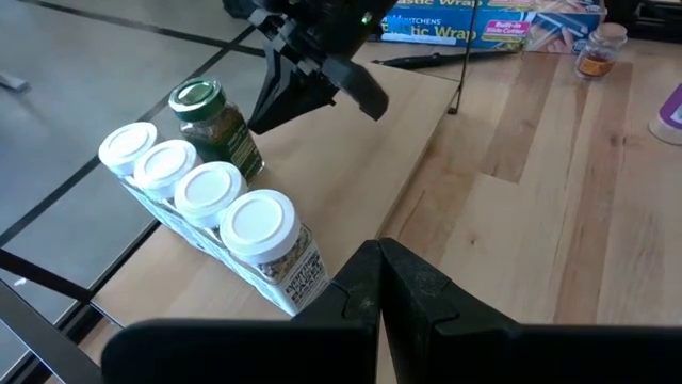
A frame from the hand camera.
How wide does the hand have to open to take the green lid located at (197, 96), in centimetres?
Looks like 4.2 cm.

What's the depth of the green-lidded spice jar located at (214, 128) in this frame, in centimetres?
Somewhere near 29.0 cm.

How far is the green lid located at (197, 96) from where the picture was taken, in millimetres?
The depth is 279 mm.

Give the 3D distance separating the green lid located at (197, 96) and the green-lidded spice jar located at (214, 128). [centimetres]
2.8 cm or so.

